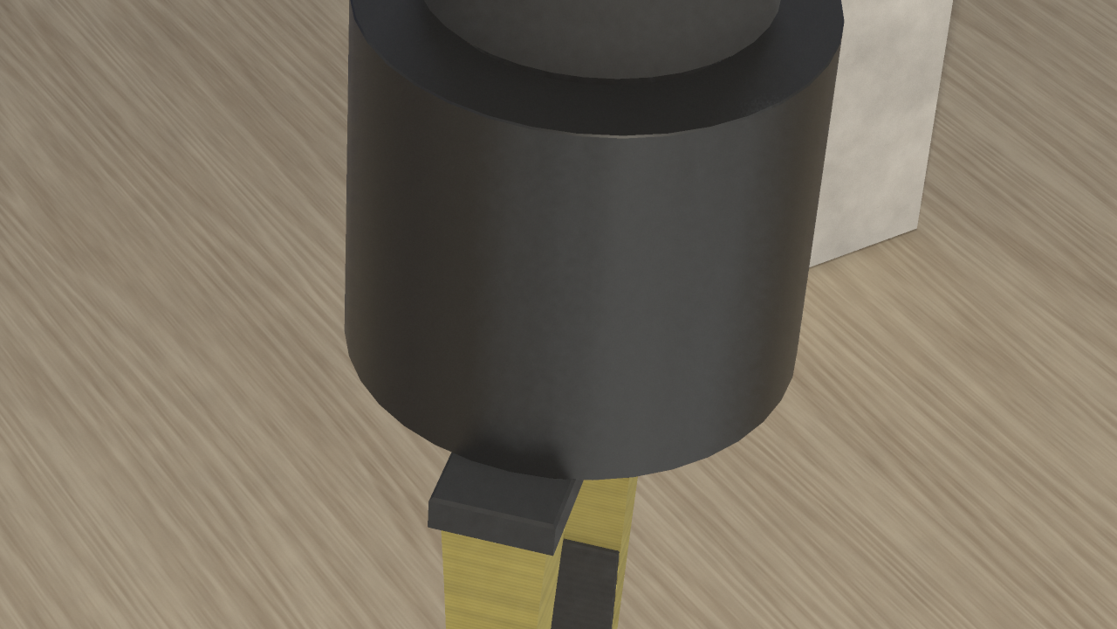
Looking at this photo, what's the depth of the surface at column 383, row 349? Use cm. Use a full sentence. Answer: The surface at column 383, row 349 lies at roughly 41 cm from the camera.
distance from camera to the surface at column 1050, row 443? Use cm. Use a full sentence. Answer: In this image, the depth of the surface at column 1050, row 443 is roughly 209 cm.
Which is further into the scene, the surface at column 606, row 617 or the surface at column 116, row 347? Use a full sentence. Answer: Of the surface at column 606, row 617 and the surface at column 116, row 347, the more remote from the camera is the surface at column 116, row 347.
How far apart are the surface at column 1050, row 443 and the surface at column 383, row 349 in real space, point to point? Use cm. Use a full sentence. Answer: A straight line from the surface at column 1050, row 443 to the surface at column 383, row 349 would be 173 cm long.
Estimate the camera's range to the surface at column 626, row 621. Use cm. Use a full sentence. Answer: The surface at column 626, row 621 lies at roughly 192 cm from the camera.
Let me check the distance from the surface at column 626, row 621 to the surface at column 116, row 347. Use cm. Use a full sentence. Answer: The estimated distance from the surface at column 116, row 347 to the surface at column 626, row 621 is 47 cm.
